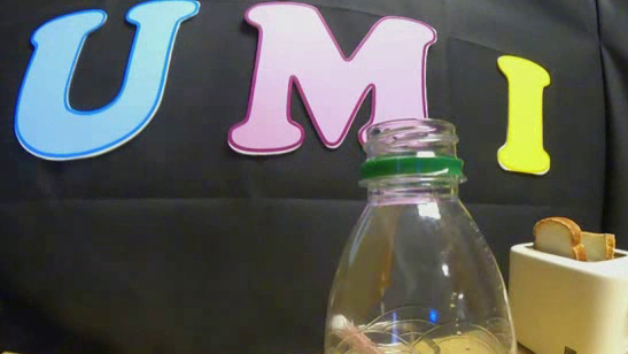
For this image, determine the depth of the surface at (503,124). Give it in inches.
Around 26.7 in.
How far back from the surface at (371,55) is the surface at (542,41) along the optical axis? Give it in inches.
Around 5.1 in.
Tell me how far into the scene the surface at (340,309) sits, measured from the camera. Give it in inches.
Around 4.0 in.
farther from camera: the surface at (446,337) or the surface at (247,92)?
The surface at (247,92).
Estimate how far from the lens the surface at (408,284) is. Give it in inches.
Around 3.6 in.
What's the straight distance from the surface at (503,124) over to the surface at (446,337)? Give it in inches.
Around 27.7 in.
